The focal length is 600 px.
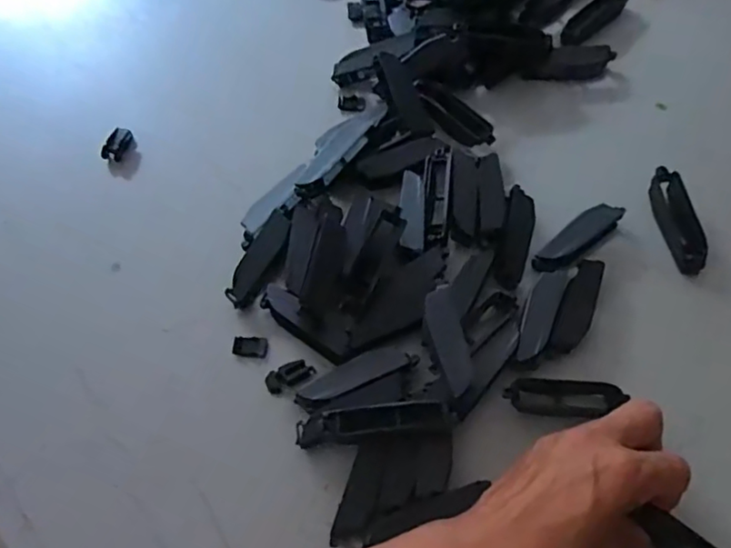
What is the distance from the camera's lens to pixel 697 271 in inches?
15.90

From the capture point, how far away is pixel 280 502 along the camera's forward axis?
1.117 feet

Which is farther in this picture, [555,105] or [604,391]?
[555,105]

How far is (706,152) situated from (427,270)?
0.23 m

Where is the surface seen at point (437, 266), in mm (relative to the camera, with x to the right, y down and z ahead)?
(47, -4, 394)

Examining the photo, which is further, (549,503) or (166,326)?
(166,326)

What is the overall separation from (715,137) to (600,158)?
9.2cm

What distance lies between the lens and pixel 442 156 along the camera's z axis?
0.43 m

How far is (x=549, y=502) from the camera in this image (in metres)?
0.28

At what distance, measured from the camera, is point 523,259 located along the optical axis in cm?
39.8

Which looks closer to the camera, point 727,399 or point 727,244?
point 727,399

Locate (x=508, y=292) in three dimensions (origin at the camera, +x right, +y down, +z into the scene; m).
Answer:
(0.091, 0.012, 0.386)

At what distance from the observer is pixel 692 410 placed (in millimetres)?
366

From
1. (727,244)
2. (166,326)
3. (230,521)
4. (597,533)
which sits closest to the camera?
(597,533)

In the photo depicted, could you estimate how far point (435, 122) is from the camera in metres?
0.44

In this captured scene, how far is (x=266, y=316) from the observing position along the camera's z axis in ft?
1.29

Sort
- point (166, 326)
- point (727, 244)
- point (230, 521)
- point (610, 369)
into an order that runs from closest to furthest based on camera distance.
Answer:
point (230, 521) → point (610, 369) → point (727, 244) → point (166, 326)

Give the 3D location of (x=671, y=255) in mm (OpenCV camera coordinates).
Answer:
(206, -12, 411)

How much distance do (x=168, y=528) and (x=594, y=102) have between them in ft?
1.41

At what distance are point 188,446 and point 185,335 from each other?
5.49 inches

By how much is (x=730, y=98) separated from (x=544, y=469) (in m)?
0.36

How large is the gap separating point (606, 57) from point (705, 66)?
84 millimetres

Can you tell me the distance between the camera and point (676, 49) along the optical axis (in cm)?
51.0
